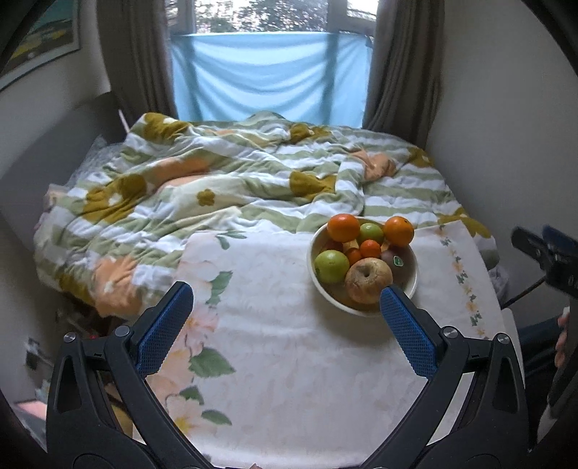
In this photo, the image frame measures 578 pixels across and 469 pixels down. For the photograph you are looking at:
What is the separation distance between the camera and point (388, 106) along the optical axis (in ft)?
3.872

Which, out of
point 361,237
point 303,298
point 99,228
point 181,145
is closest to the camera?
point 303,298

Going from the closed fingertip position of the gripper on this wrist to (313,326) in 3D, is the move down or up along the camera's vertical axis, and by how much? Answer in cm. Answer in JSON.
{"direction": "down", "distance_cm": 12.4}

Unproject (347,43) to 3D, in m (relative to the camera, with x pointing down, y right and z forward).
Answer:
(-1.119, 0.375, 1.037)

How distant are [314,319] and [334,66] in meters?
1.451

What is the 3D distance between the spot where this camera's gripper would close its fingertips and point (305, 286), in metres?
0.237

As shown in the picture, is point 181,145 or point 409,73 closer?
point 181,145

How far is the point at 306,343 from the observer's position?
287 millimetres

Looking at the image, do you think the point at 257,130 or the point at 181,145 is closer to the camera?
the point at 181,145

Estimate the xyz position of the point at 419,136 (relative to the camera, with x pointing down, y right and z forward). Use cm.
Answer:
(-56.0, 87.8, 122.7)

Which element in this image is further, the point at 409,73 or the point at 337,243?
the point at 409,73

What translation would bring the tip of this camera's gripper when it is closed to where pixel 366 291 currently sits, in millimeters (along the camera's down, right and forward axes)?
(63, 107, 151)

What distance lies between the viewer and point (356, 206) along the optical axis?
0.700 m

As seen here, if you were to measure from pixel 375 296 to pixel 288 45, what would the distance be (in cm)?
143.2

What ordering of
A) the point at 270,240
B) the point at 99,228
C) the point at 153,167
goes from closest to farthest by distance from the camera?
the point at 270,240, the point at 99,228, the point at 153,167

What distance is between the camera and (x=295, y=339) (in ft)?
0.955

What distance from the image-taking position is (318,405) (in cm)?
22.0

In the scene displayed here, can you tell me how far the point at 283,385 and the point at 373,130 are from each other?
1481 millimetres

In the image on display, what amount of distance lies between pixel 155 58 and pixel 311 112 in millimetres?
1106

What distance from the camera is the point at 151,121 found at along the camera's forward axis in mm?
857

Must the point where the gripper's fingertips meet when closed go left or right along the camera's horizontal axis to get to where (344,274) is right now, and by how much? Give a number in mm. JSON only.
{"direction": "right", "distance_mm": 86}

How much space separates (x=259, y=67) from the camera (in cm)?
117.0

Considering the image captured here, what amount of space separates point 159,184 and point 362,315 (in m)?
0.857

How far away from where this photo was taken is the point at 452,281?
347 mm

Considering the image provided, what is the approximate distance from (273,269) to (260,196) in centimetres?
44.1

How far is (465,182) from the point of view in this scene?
874 millimetres

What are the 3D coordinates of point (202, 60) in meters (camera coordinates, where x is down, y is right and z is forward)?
(-1.042, -0.556, 1.095)
